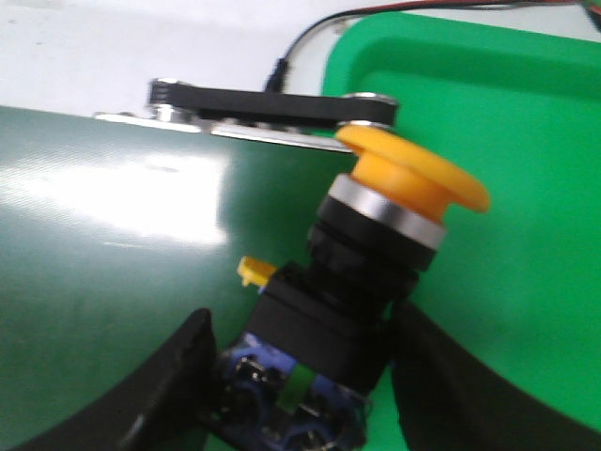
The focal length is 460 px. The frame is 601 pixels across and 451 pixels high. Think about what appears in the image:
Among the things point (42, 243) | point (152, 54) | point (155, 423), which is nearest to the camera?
point (155, 423)

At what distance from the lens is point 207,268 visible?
0.654 feet

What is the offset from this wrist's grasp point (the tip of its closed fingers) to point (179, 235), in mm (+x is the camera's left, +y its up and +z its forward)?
(53, 23, 82)

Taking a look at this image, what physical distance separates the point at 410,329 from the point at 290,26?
0.735 ft

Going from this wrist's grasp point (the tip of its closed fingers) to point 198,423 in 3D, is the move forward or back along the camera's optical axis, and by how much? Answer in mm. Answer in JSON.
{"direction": "back", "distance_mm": 20}

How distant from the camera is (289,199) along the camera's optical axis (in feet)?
0.67

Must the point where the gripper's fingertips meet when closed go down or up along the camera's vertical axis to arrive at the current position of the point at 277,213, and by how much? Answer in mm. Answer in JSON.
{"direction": "up", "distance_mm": 32}

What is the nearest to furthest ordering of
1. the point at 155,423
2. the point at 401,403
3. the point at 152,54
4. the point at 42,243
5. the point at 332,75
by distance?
the point at 155,423, the point at 401,403, the point at 42,243, the point at 332,75, the point at 152,54

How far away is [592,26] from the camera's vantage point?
0.944 feet

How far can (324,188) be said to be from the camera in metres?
0.20

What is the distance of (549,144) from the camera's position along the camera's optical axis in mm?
281

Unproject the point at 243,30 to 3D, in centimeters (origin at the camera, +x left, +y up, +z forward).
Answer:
(3.1, 10.7, 27.2)

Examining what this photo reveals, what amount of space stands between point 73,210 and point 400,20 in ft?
0.62

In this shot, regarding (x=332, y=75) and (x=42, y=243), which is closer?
(x=42, y=243)

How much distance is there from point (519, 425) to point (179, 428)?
56mm

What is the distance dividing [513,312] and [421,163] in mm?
216

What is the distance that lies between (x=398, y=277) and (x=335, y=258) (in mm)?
15

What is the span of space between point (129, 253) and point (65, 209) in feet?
0.10

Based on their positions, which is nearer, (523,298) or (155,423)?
(155,423)

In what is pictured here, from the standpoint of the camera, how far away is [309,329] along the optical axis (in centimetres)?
10.1

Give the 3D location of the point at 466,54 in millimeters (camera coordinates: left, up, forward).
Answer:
(-93, 88, 256)

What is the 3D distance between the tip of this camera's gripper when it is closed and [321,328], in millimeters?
18

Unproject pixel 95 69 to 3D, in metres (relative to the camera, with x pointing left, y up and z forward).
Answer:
(0.114, 0.081, 0.262)

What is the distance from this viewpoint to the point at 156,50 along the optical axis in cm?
26.6

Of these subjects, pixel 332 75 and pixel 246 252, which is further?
pixel 332 75

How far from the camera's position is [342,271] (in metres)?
0.10

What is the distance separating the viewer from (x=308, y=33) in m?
0.27
